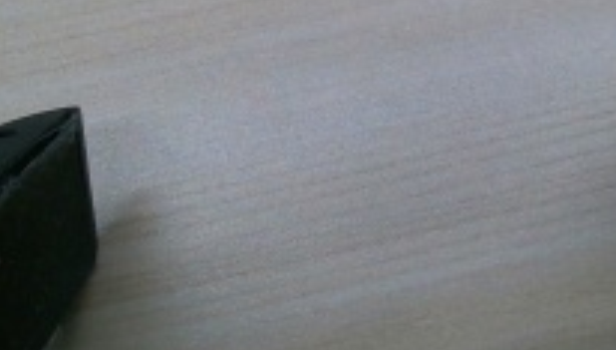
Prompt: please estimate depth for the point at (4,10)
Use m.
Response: 0.117 m

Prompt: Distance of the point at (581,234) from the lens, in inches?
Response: 3.9 in

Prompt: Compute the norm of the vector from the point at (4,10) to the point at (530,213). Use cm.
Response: 9.8 cm

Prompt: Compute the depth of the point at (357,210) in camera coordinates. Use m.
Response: 0.102 m

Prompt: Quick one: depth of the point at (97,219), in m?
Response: 0.104 m

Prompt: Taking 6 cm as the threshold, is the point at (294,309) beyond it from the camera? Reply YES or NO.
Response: YES

